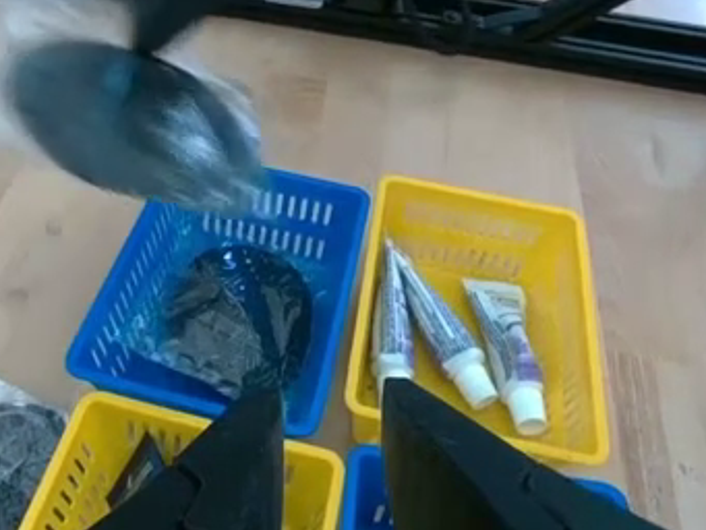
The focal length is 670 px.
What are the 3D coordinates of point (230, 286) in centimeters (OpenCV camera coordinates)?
(-6.7, 1.2, 36.2)

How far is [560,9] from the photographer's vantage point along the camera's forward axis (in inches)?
21.62

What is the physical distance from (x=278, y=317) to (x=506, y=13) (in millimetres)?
357

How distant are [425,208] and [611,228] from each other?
0.152 metres

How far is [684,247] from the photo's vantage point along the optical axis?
1.527 ft

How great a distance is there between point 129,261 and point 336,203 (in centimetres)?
12.0

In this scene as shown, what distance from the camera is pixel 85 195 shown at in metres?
0.412

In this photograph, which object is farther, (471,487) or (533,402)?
(533,402)

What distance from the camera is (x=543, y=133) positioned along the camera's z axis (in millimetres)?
522

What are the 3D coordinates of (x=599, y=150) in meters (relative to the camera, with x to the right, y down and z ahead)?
(0.177, -0.084, 0.518)

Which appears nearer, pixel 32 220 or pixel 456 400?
pixel 456 400

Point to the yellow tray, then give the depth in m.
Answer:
[562,234], 0.383 m

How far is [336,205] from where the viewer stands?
0.379 m

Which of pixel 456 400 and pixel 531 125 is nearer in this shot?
pixel 456 400

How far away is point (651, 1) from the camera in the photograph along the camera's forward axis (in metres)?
0.658

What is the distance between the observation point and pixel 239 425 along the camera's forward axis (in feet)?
0.281

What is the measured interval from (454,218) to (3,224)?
0.268 meters

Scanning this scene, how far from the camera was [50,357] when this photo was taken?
1.100 ft
